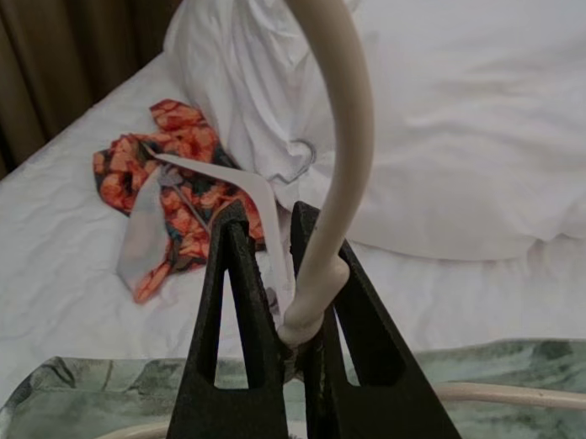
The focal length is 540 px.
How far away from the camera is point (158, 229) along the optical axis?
92.5cm

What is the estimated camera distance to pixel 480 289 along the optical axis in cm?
88.5

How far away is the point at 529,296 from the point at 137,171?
706 mm

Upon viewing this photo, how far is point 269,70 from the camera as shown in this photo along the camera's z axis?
0.95 m

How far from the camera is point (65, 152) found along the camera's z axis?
1.10 m

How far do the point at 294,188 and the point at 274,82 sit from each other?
0.19 m

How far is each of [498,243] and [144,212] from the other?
0.59 m

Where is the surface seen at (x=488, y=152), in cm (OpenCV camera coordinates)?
(28.2, -9.8, 82.9)

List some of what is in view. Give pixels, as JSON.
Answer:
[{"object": "hanger", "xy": [342, 113]}]

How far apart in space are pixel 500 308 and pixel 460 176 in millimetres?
214

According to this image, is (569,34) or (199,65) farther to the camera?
(199,65)

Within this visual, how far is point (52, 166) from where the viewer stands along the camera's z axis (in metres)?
1.07

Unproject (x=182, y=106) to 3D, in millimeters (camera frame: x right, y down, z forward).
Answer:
(-241, -243, 1149)

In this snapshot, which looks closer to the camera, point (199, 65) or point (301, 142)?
point (301, 142)

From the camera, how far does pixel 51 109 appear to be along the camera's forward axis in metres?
1.80

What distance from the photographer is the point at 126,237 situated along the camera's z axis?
92.3 cm

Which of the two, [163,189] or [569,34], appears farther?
[163,189]

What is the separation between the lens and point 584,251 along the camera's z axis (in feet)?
3.13
